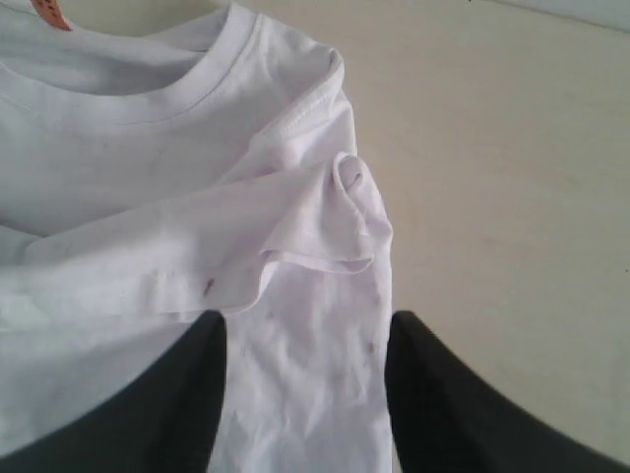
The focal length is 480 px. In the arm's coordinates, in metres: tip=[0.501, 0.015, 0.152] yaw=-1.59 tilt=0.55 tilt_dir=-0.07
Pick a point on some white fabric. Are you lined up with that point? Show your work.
White fabric: pixel (178, 160)
Going straight down, the gripper lands at: (299, 328)
Error right in the image ≈ -0.064 m
Error up in the image ≈ 0.083 m
Image right, in the arm's axes = (cos(yaw), sin(yaw)) = (cos(-1.59), sin(-1.59)) = (-0.019, -1.000)
Image up, in the arm's axes = (-sin(yaw), cos(yaw)) = (1.000, -0.019)
Move = error right * image right + error up * image up = -0.064 * (-0.019, -1.000) + 0.083 * (1.000, -0.019) = (0.084, 0.062) m
Goal = tip + move = (0.501, 0.015) + (0.084, 0.062) = (0.585, 0.077) m
Length of the move = sqrt(0.084^2 + 0.062^2) = 0.104 m
Lined up (within 0.02 m)? 0.104 >= 0.02, so no
